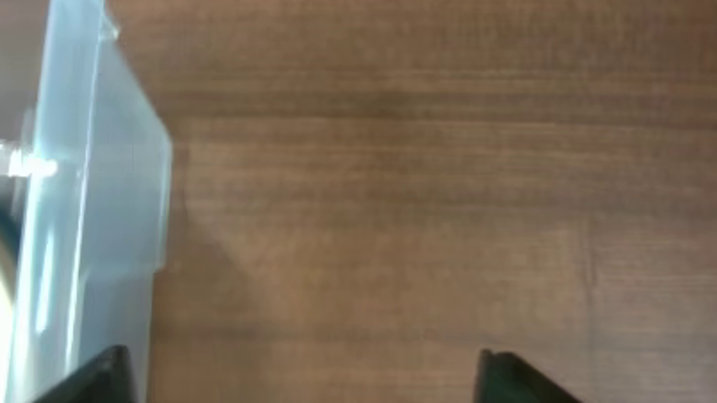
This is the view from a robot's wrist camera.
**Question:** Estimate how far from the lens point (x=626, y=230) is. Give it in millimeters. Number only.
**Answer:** 263

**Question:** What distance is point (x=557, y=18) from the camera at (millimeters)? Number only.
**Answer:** 280

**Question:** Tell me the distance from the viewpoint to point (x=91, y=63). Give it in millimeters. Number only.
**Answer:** 139

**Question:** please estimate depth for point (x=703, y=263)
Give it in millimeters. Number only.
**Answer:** 262

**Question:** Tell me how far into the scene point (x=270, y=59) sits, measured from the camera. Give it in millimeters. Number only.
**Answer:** 272

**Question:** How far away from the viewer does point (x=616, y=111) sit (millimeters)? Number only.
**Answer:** 272

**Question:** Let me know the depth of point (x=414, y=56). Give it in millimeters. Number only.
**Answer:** 275

